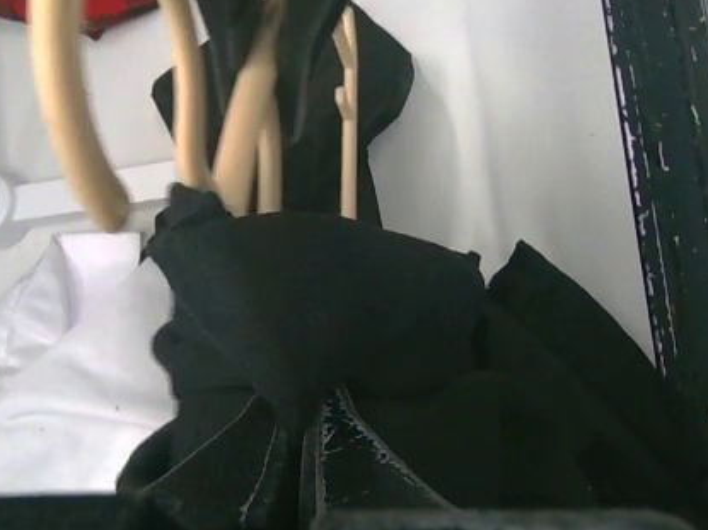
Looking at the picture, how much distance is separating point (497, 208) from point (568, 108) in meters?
0.09

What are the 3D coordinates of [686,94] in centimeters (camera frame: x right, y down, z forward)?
(21.7, -11.1, 43.3)

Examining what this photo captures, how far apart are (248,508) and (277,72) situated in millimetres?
160

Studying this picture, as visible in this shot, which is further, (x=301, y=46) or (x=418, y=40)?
(x=418, y=40)

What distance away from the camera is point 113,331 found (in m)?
0.41

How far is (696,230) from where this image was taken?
1.362 ft

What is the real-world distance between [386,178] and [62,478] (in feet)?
0.93

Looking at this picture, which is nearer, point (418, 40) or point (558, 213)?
point (558, 213)

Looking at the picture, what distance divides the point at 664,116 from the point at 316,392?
39.6cm

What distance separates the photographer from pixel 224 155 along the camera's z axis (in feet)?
0.60

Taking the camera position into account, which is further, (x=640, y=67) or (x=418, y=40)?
(x=418, y=40)

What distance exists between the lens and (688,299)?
40.9 centimetres

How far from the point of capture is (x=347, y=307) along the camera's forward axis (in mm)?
130

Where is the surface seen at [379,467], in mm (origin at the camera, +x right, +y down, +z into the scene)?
(3, 26, 86)

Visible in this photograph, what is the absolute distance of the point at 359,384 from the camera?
0.440ft

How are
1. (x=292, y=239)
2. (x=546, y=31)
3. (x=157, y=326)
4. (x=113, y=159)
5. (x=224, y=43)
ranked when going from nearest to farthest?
(x=292, y=239) → (x=224, y=43) → (x=157, y=326) → (x=546, y=31) → (x=113, y=159)

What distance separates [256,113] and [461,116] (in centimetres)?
29.9

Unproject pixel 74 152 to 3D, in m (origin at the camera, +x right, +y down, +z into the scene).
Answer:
(-0.046, -0.018, 0.107)

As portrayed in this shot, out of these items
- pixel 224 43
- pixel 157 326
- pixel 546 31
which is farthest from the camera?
pixel 546 31

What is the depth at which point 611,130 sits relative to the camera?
17.36 inches

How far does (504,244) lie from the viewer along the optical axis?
440mm

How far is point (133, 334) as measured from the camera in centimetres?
41.0

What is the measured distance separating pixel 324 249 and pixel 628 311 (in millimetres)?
340
